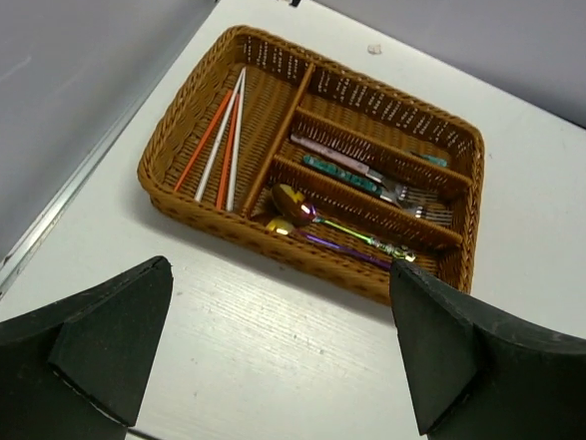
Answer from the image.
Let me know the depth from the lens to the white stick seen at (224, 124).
20.4 inches

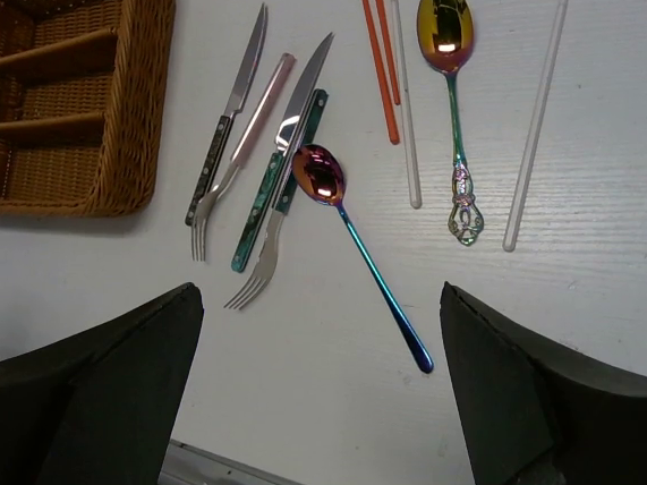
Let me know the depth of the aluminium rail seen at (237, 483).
15.5 inches

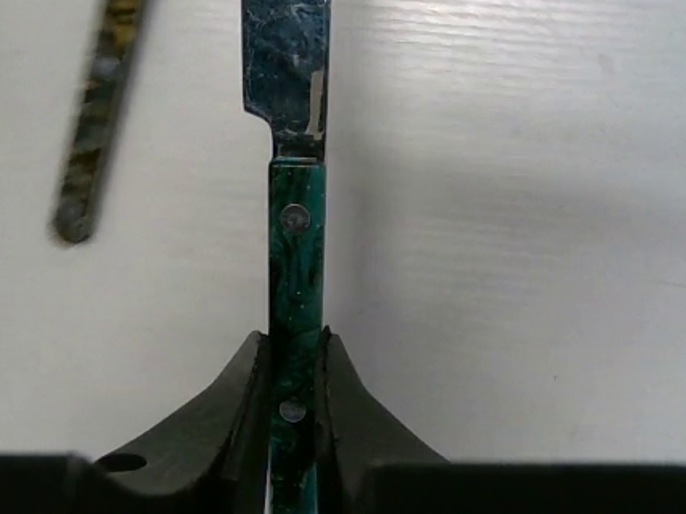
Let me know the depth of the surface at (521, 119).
7.2 inches

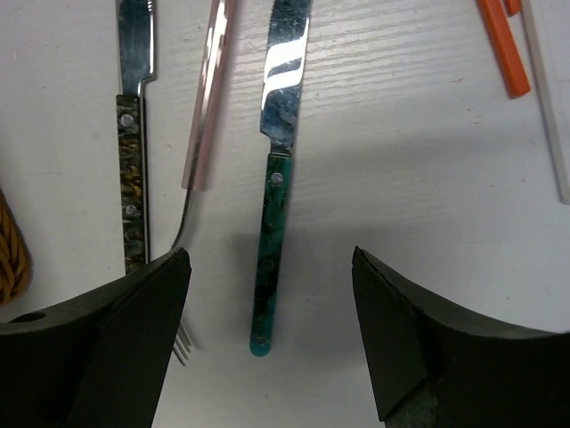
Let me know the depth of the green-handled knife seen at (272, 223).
7.0 inches

